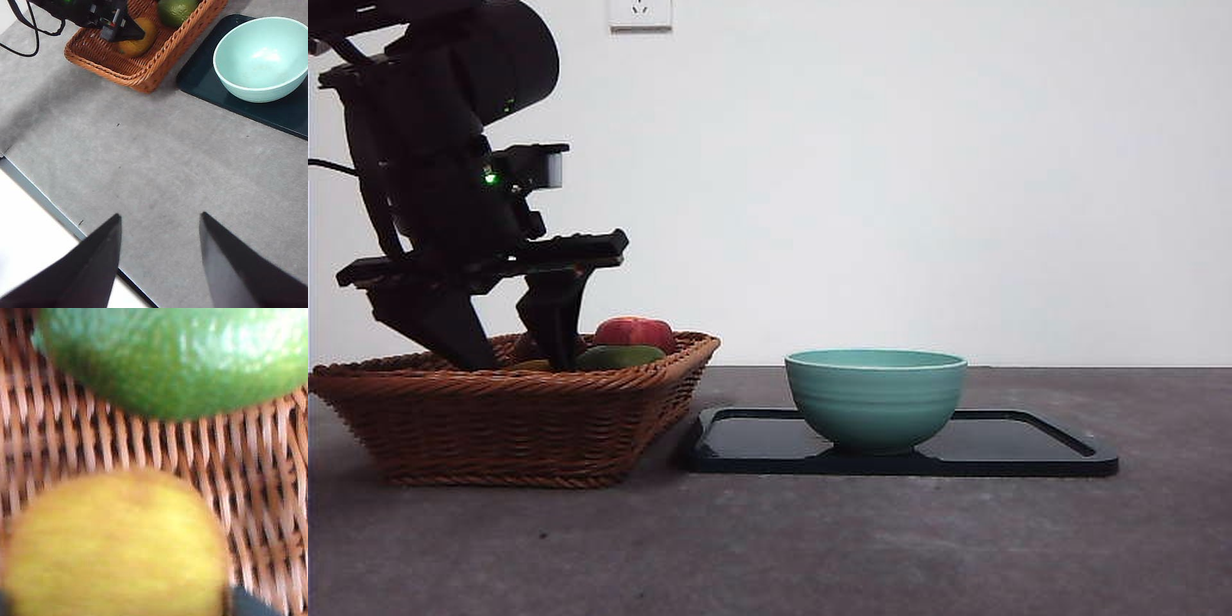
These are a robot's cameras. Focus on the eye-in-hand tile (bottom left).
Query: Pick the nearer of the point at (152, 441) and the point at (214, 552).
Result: The point at (214, 552)
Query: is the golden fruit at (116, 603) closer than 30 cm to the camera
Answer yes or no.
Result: Yes
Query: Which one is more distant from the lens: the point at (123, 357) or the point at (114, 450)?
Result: The point at (114, 450)
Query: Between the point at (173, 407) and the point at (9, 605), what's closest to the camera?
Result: The point at (9, 605)
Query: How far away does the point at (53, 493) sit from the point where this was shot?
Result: 13.1 cm
